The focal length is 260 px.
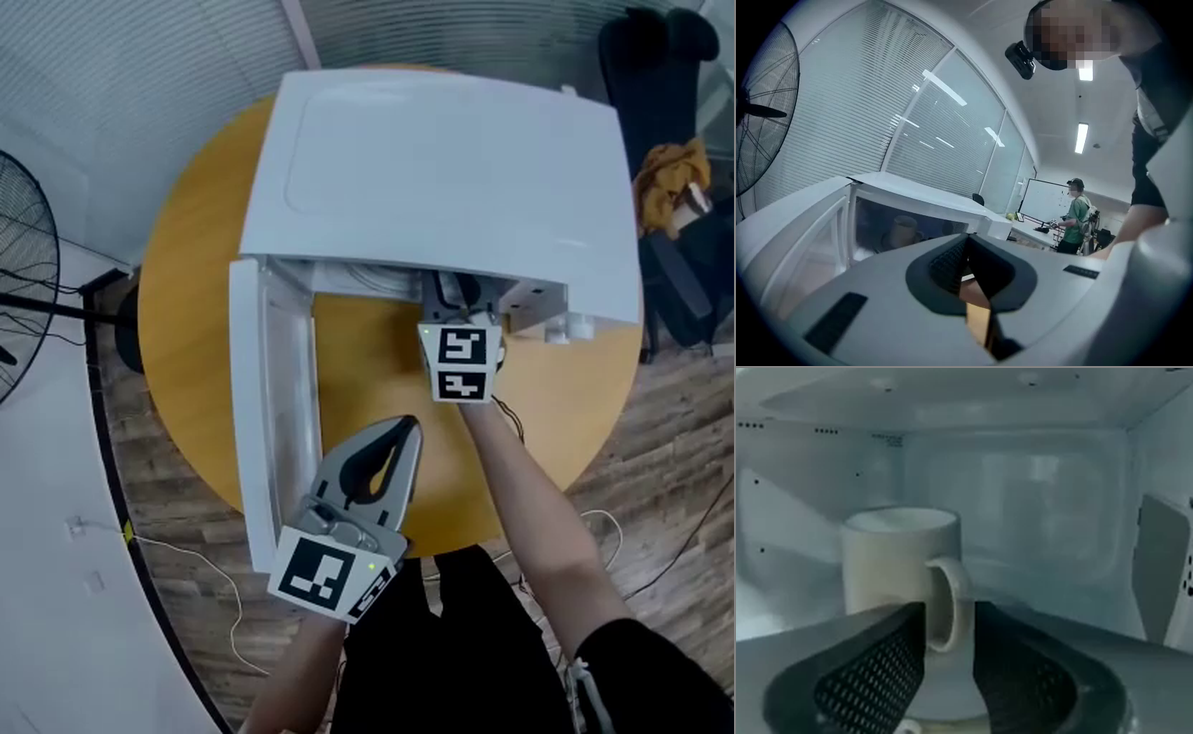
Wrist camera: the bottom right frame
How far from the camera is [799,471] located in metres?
0.218

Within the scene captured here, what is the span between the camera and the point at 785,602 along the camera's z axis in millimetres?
235

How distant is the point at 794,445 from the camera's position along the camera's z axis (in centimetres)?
20.5

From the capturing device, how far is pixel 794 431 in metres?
0.200

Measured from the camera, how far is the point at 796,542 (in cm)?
23.6

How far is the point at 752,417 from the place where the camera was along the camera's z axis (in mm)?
156

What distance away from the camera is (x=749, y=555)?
196mm

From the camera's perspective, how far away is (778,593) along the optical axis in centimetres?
23.0

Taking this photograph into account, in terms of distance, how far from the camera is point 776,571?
0.738 feet
